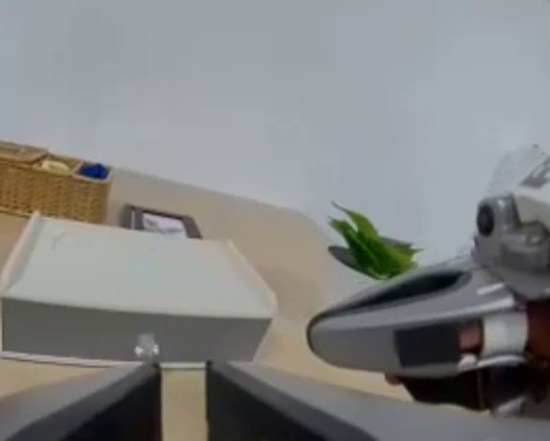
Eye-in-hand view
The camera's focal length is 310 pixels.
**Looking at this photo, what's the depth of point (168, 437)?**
~200 mm

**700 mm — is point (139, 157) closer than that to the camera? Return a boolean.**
False

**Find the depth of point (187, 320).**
~252 mm

